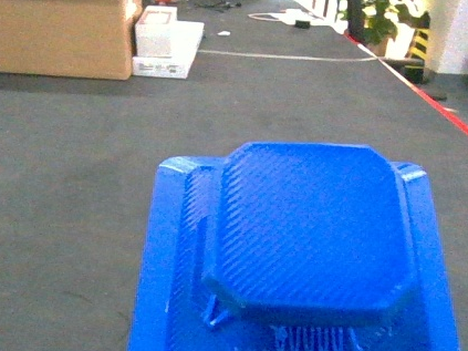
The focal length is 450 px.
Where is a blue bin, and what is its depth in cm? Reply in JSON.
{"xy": [293, 336], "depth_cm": 6.4}
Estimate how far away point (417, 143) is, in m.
0.932
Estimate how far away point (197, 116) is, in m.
0.962
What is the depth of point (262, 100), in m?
1.081
